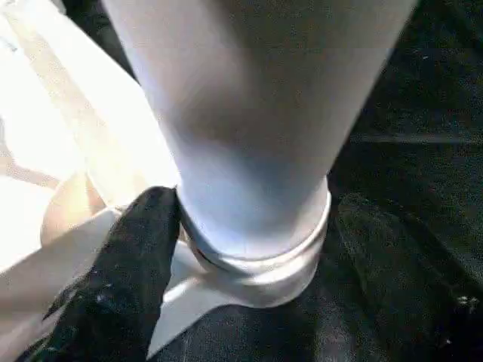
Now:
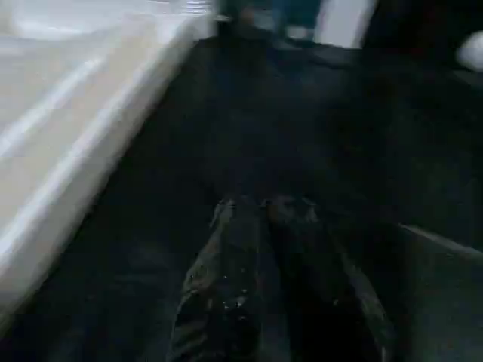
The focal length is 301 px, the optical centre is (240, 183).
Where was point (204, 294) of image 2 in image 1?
on the gripper
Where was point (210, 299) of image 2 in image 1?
on the gripper
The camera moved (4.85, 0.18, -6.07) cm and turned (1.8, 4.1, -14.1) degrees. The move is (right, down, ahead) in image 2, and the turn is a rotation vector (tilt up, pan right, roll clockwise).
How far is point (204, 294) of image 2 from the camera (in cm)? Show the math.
Match in image 1: it moves with the camera, so can't triangulate
Depth ≈ 7.1 cm
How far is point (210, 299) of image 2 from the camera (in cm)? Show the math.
Match in image 1: it moves with the camera, so can't triangulate
Depth ≈ 6.9 cm
